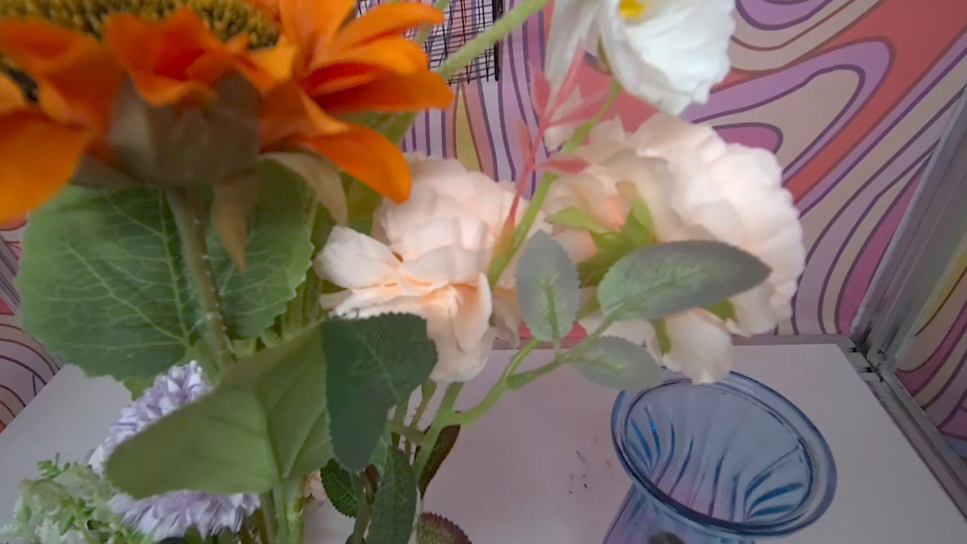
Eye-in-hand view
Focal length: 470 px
<question>Of the two ends of the x-interval covering the broad leaf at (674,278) and the lilac pompom, which, left or right, is set by the lilac pompom?
A. right
B. left</question>
<answer>B</answer>
<question>Turn the image upside down: which of the broad leaf or the lilac pompom would now appear lower?
A. the lilac pompom
B. the broad leaf</question>
<answer>B</answer>
<question>Suppose a detector swapped the horizontal pixel positions of the broad leaf and the lilac pompom, with x growing rightward. Would the x-value it gives the lilac pompom be too small or too large?
A. too small
B. too large</question>
<answer>B</answer>
